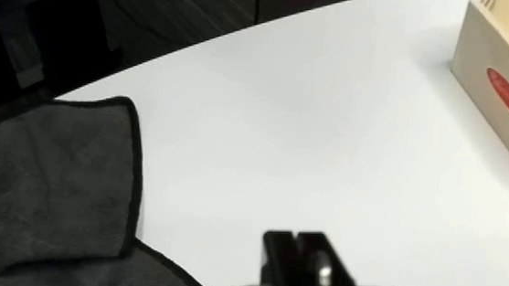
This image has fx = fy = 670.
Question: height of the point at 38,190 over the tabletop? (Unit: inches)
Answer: 0.9 inches

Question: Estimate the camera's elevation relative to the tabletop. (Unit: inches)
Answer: 13.4 inches

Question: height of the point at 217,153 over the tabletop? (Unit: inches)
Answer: 0.0 inches

